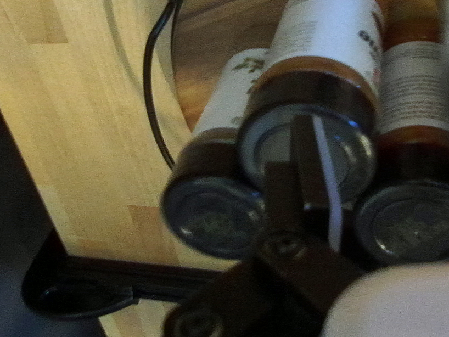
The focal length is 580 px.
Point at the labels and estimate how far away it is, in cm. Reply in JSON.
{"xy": [324, 28], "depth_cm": 20.8}
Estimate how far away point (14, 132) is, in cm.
40.8
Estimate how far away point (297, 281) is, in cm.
9.7
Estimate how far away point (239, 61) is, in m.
0.265
